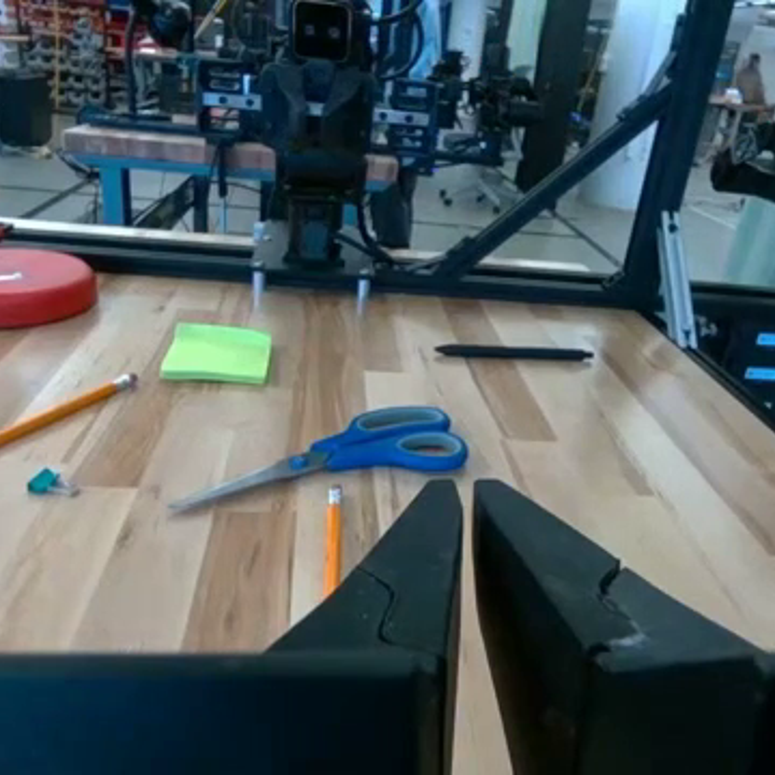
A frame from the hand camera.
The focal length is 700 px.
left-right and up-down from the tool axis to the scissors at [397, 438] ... left 0.9 in and down 4.9 in
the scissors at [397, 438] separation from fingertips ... 13.4 in
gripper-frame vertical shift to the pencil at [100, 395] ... down 4.2 in
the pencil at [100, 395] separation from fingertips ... 16.7 in
